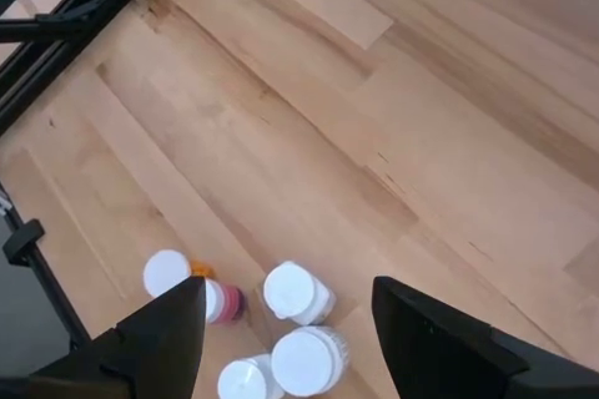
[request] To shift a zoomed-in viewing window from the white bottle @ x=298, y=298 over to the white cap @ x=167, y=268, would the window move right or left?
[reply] left
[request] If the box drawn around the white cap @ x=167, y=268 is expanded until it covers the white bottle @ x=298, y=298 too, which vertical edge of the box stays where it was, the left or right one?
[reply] left
